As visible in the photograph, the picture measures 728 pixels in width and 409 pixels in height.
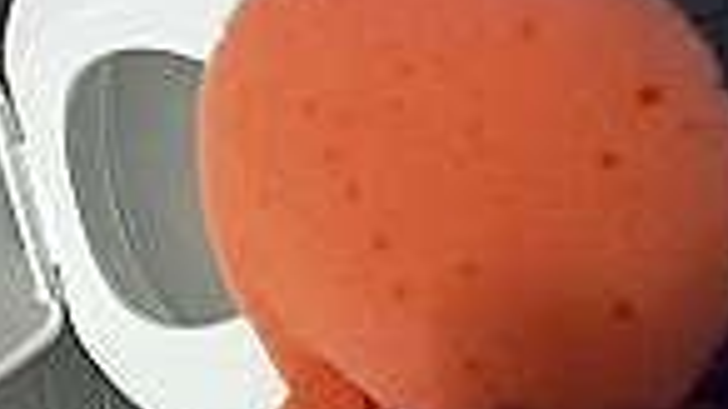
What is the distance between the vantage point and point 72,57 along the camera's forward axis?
0.344m

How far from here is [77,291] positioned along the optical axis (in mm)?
436

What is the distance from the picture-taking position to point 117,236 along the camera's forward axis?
45.1cm

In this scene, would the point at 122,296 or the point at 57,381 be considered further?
the point at 57,381

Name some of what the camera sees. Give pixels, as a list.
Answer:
- sponge [476, 197]

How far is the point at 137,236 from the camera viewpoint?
1.547 ft

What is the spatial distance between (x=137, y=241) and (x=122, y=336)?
113 mm

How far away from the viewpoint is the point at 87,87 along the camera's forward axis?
39.0 centimetres

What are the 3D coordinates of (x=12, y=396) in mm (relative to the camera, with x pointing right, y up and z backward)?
(-546, -299, -679)

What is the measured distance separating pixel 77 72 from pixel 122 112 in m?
0.100

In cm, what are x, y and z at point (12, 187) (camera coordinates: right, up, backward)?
(-34.4, 1.7, -42.9)

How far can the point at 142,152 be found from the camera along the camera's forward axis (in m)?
0.481

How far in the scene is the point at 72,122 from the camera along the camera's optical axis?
39.6cm

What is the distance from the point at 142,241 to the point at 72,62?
19.8 cm

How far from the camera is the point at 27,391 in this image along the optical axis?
2.273 ft

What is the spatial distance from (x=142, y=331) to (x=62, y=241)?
0.139 m

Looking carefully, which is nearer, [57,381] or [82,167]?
[82,167]
